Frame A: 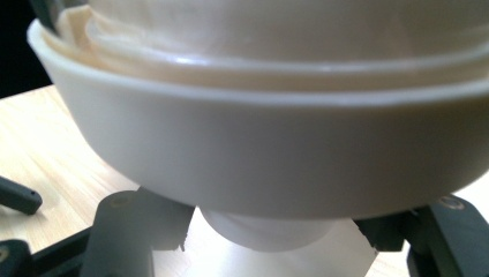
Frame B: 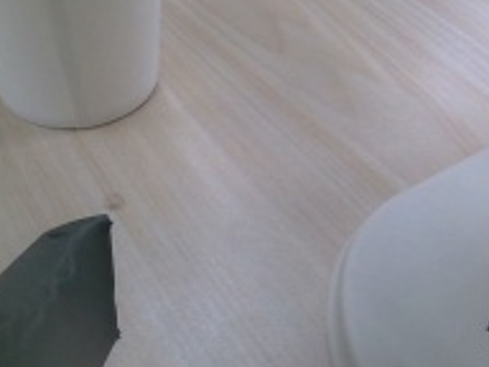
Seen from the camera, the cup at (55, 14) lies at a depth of 146 millimeters.
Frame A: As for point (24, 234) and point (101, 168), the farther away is point (101, 168).
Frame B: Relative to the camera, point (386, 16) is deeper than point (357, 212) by 78 millimeters.
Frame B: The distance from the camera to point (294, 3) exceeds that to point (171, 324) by 109 millimeters.
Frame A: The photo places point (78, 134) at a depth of 339 millimeters.
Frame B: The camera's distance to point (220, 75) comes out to 204 millimeters.
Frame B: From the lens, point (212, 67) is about 207 millimeters away.
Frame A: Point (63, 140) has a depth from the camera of 327 millimeters.
